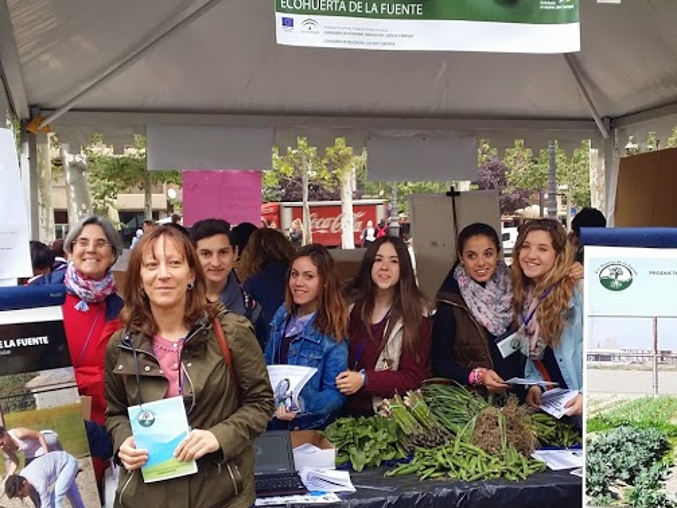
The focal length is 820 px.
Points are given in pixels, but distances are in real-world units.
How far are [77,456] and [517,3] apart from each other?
2.34m

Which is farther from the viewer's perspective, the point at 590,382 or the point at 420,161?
the point at 420,161

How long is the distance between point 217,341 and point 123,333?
0.25m

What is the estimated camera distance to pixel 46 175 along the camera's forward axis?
8.04 m

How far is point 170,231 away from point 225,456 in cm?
62

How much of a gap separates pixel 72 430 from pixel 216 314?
492mm

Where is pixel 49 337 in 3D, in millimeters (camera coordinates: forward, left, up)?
(2231, 790, -228)

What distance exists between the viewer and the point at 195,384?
217 centimetres

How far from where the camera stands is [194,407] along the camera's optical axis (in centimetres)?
217

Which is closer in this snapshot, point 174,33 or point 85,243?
point 85,243

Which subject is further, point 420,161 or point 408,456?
point 420,161

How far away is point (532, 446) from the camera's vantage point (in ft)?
9.51

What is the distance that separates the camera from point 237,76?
7033 mm

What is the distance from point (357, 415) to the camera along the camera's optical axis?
10.6 ft

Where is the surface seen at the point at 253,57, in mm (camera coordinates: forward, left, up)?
(6752, 697, 1613)

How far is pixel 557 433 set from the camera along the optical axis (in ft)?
10.0

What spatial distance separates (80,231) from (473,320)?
62.9 inches

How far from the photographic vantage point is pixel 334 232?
105 ft

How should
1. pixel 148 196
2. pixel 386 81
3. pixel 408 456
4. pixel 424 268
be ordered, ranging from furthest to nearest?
1. pixel 148 196
2. pixel 424 268
3. pixel 386 81
4. pixel 408 456

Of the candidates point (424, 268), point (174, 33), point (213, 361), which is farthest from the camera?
point (424, 268)

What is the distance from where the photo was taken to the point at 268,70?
7.02 meters

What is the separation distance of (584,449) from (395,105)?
19.7 feet

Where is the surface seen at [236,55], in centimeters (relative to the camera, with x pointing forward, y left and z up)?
(669, 83, 161)
